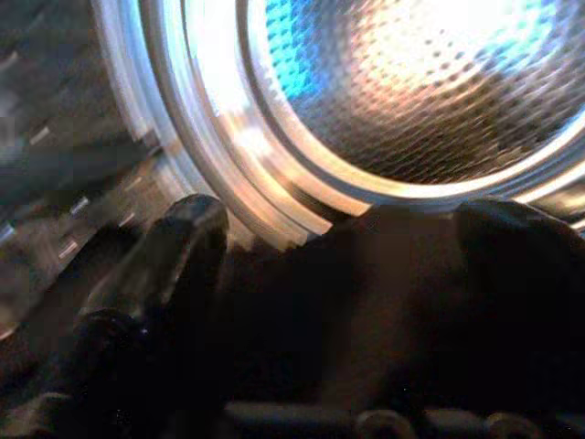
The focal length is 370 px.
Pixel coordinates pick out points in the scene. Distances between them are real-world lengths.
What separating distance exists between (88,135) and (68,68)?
64 mm

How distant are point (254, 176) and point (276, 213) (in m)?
0.05

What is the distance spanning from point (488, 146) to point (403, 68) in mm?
115

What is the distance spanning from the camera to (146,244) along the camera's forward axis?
7.0 cm

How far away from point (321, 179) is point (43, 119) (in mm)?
282

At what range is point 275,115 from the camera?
0.43 meters

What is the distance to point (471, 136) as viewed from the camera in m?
0.37

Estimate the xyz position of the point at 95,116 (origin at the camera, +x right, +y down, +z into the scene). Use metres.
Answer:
(-0.196, -0.098, 0.366)

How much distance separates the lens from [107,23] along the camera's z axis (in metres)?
0.35

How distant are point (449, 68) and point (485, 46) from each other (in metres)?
0.03

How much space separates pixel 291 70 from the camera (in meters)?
0.41

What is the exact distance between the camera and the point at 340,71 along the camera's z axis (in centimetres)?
40.0

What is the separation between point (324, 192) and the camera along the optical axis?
42.6 centimetres

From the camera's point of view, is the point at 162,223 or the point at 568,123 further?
the point at 568,123

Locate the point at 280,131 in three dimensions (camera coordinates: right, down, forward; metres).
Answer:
(-0.015, -0.098, 0.432)

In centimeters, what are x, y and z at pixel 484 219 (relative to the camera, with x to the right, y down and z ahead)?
(4.7, 0.1, 9.0)

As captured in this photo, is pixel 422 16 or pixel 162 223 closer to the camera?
pixel 162 223

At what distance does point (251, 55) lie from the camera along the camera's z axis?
412 mm

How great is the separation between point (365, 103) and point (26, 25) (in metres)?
0.33

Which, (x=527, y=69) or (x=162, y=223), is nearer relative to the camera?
(x=162, y=223)

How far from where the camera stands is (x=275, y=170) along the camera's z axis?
1.402ft
